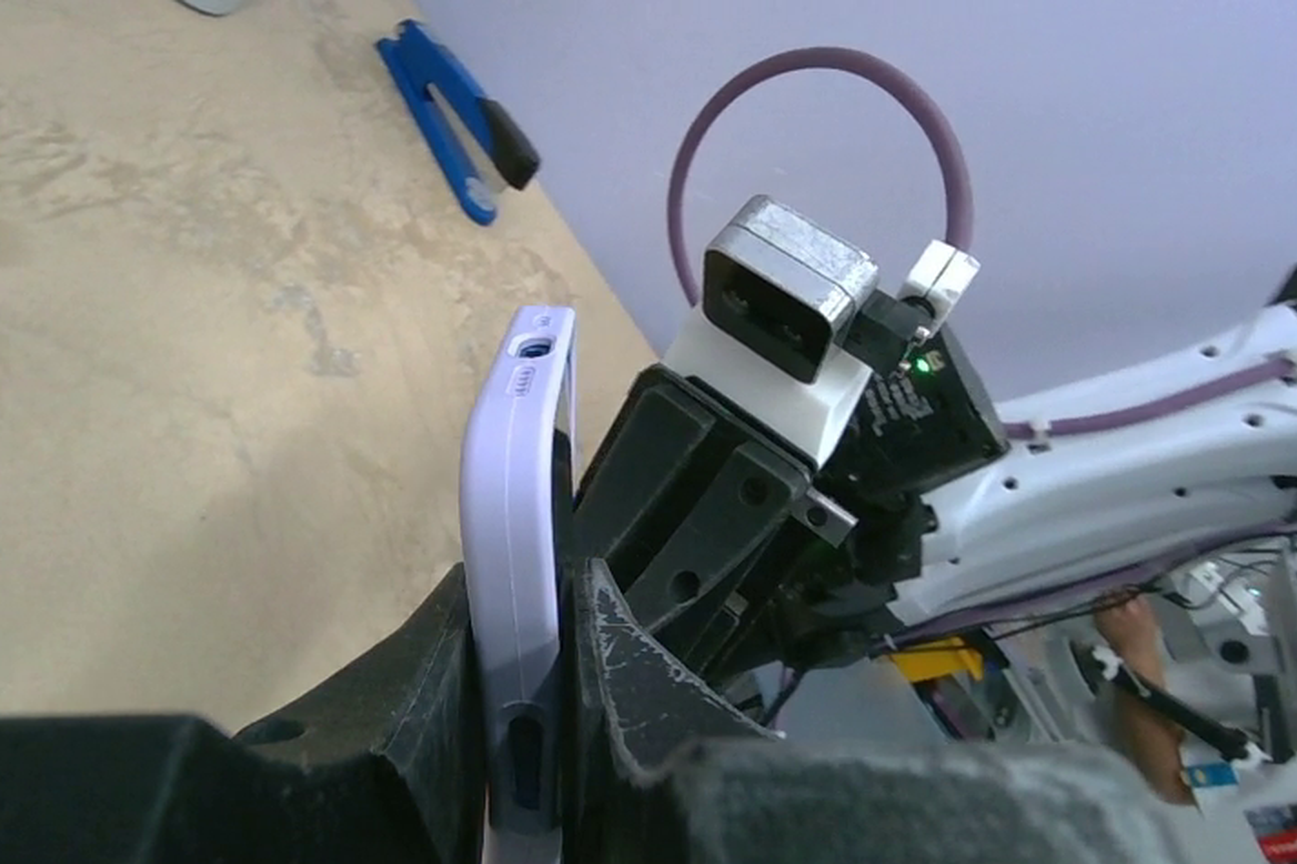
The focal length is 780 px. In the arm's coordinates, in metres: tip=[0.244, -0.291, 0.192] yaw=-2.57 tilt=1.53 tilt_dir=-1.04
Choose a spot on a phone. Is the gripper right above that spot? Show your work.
Phone: at (515, 453)
Going straight down, the gripper lands at: (113, 777)
Offset right in the image ≈ -0.038 m (measured parallel to the ground, though from here the point appears right of the landing spot)
Offset up in the image ≈ -0.013 m (measured parallel to the ground, though from here the point appears above the landing spot)
Image right, in the arm's axes = (cos(yaw), sin(yaw)) = (cos(-2.57), sin(-2.57)) = (-0.841, -0.541)
Image up, in the arm's axes = (-sin(yaw), cos(yaw)) = (0.541, -0.841)
Move = offset right × image right + offset up × image up = -0.038 × (-0.841, -0.541) + (-0.013) × (0.541, -0.841) = (0.025, 0.031) m
Goal = tip + move = (0.244, -0.291) + (0.025, 0.031) = (0.269, -0.260) m
Distance to move = √(0.025² + 0.031²) = 0.040 m
Lined up (within 0.02 m)? 0.040 ≥ 0.02, so no
